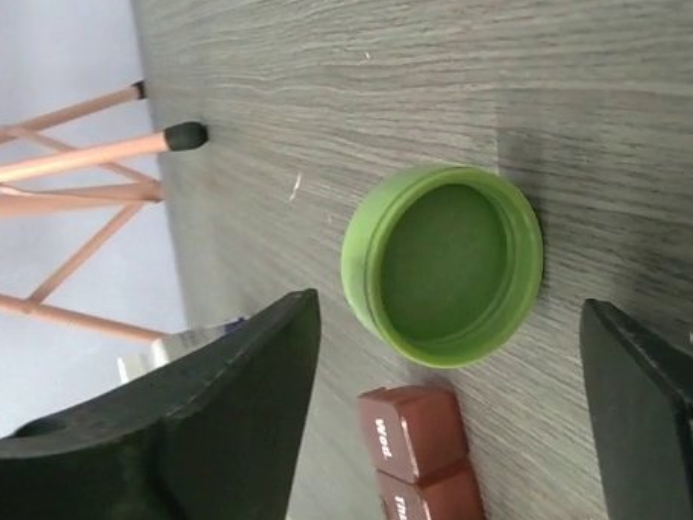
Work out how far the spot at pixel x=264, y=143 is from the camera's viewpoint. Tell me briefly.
I'd estimate 36.8 cm.
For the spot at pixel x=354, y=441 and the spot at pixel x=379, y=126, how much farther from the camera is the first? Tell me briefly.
That's about 9.9 cm.
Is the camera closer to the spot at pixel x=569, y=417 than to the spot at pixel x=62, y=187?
yes
